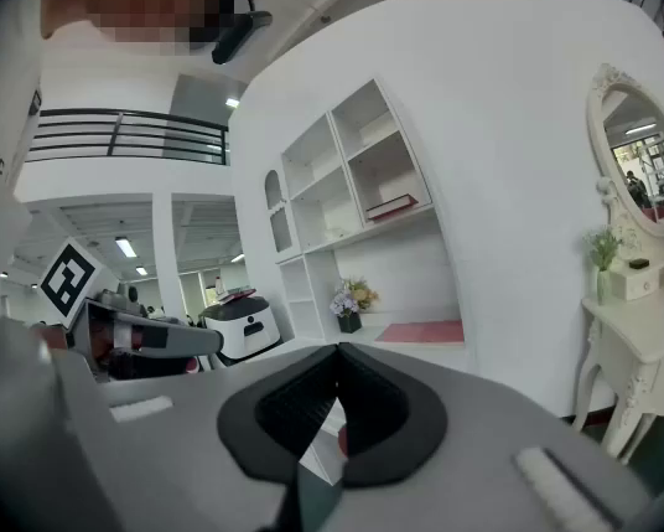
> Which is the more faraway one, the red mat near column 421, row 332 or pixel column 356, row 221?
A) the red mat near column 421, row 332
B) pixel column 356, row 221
B)
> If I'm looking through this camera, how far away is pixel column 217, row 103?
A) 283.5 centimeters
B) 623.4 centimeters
A)
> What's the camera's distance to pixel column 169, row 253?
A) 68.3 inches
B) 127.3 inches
A)
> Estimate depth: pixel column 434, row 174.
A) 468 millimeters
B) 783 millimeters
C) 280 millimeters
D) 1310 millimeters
B)
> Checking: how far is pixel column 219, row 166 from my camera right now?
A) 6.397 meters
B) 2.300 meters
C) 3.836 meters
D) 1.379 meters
B)
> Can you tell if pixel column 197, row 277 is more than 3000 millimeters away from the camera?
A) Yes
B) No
A)
